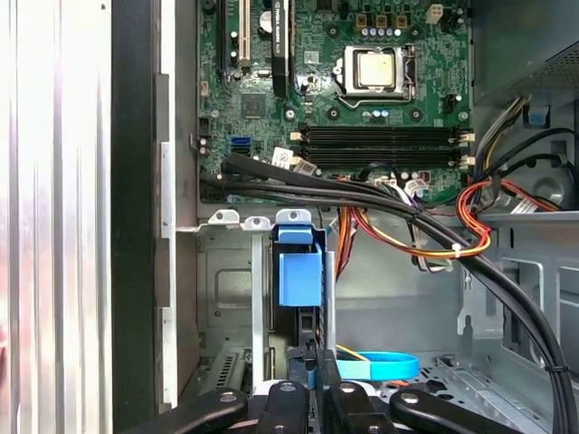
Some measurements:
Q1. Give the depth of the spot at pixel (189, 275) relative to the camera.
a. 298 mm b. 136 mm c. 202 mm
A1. a.

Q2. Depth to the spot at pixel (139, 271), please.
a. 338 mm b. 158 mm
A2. b.

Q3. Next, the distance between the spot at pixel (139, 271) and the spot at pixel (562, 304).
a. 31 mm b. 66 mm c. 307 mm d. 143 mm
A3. c.

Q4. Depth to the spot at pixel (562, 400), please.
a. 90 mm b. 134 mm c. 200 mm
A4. c.

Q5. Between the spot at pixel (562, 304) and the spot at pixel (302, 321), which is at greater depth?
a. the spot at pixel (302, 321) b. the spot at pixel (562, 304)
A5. b.

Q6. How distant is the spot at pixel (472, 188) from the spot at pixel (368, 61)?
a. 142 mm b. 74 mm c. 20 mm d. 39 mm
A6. a.

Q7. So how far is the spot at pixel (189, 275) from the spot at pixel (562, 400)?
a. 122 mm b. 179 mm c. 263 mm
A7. c.

